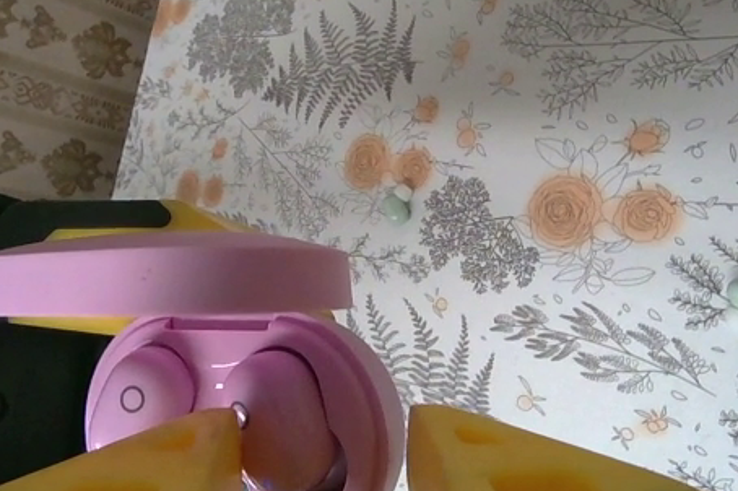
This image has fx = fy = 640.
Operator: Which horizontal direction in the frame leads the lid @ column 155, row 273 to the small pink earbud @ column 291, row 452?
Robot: right
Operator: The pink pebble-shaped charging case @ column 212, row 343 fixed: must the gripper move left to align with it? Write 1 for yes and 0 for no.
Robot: 1
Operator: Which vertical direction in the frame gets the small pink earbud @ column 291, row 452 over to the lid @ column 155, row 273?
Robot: up
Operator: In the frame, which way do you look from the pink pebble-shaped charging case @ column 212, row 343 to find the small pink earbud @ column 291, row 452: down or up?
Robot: down
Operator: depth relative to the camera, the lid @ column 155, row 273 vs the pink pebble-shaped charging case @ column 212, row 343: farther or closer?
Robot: closer
